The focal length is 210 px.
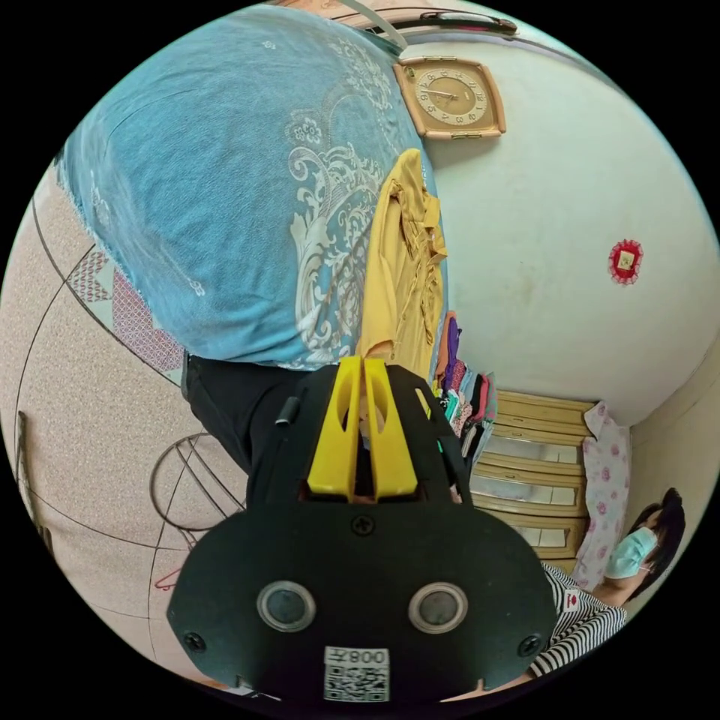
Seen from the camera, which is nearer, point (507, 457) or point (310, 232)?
point (310, 232)

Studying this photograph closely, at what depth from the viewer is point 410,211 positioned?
0.502 meters

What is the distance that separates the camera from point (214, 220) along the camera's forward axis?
123mm

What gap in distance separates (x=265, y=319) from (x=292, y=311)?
3.2 cm

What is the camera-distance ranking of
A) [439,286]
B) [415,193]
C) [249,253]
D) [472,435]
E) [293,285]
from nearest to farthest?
[249,253] < [293,285] < [415,193] < [439,286] < [472,435]

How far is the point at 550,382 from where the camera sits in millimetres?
1595

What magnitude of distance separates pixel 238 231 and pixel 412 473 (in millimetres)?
213

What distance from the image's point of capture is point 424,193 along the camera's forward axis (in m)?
0.603

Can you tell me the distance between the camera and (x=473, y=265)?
108.3 cm

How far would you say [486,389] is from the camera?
1642 mm

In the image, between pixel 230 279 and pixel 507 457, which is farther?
pixel 507 457

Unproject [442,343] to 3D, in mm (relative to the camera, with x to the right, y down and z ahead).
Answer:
(494, -135, 1216)

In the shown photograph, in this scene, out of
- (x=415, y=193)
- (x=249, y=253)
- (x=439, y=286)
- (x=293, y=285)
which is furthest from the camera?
(x=439, y=286)

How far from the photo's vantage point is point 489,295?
120.3 cm

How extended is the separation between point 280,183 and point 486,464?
231.0 cm

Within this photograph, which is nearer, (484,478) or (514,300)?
(514,300)

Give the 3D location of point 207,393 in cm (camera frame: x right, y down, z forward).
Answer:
(-26.3, 4.8, 29.9)

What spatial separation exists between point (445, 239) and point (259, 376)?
47.88 inches

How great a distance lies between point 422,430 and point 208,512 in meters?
1.072

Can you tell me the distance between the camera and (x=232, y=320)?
0.197 metres

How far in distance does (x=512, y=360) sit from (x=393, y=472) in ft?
6.682

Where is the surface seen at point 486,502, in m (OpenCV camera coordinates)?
(1.162, 1.273, 1.498)

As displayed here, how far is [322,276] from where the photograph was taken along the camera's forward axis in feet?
0.815
